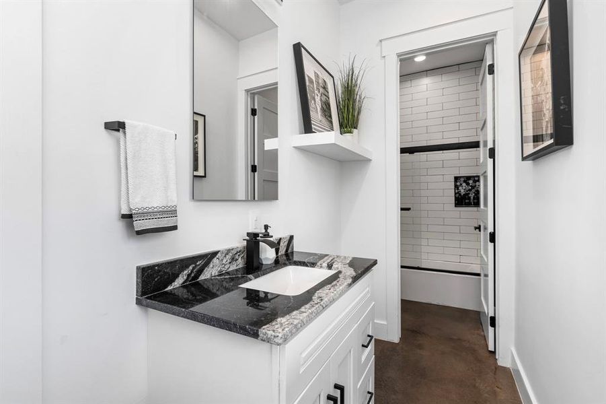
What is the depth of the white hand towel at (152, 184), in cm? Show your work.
Endpoints: (147, 123), (149, 232)
True span ~ 35.5 cm
Span in the image = sqrt((149 - 147)**2 + (232 - 123)**2) = 109 px
Focal length ~ 310 px
Distance = focal length * true span / span in the image = 310 * 35.5 / 109 = 101.0 cm
